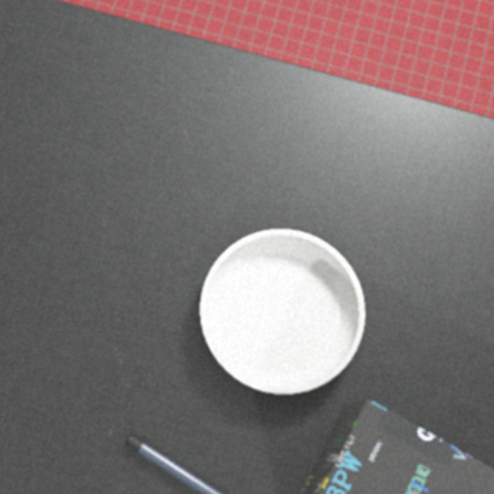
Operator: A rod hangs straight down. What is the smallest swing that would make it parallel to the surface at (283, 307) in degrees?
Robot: approximately 90°
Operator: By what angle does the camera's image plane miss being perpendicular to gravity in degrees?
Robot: approximately 12°
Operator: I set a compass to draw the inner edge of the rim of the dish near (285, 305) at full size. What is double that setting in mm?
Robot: approximately 108 mm
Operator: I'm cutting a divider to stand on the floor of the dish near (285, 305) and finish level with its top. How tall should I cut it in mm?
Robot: approximately 18 mm
